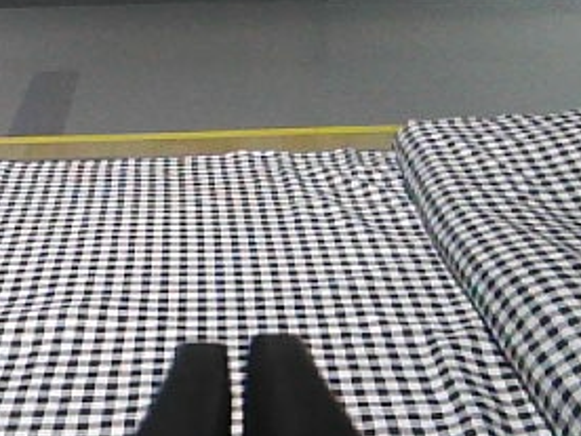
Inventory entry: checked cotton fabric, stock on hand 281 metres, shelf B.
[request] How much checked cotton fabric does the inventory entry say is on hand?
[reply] 281 metres
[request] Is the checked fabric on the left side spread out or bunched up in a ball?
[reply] Spread out, with some wrinkles
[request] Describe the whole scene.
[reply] A black and white checked cloth covers most of the view, lying mostly flat on the left and forming a raised section on the right. Behind it is a yellow edge and a plain grey area. Two dark, blurry gripper fingers reach in from the bottom.
[request] Length of the straight line joining the point at (11, 300) and the surface at (325, 361)?
[reply] 34.2 centimeters
[request] Taking depth into account, what's the distance between the surface at (346, 95) and the surface at (154, 359)?
[reply] 239.9 centimeters
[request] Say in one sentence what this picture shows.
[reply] A black and white checked cloth is spread over a flat surface, with the dark tips of a gripper at the bottom edge.
